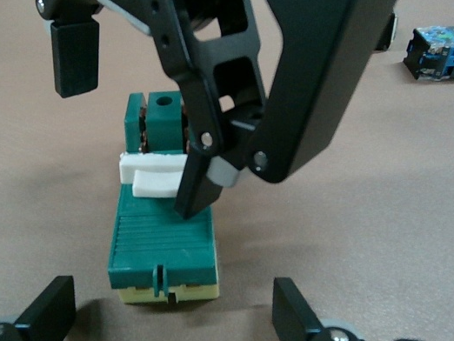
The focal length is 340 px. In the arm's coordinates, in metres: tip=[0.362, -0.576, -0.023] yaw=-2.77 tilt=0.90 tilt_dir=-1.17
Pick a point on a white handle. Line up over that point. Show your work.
White handle: pixel (150, 175)
Where the gripper would land: (173, 296)
Offset right in the image ~ -0.005 m
Offset up in the image ~ 0.027 m
Image right, in the arm's axes = (cos(yaw), sin(yaw)) = (cos(-2.77), sin(-2.77)) = (-0.932, -0.363)
Image up, in the arm's axes = (-sin(yaw), cos(yaw)) = (0.363, -0.932)
Move = offset right * image right + offset up * image up = -0.005 * (-0.932, -0.363) + 0.027 * (0.363, -0.932) = (0.014, -0.023) m
New position = tip + move = (0.362, -0.576) + (0.014, -0.023) = (0.376, -0.599) m
Length of the move = sqrt(0.014**2 + (-0.023)**2) = 0.027 m
Lined up before moving (within 0.02 m)? 0.027 >= 0.02, so no
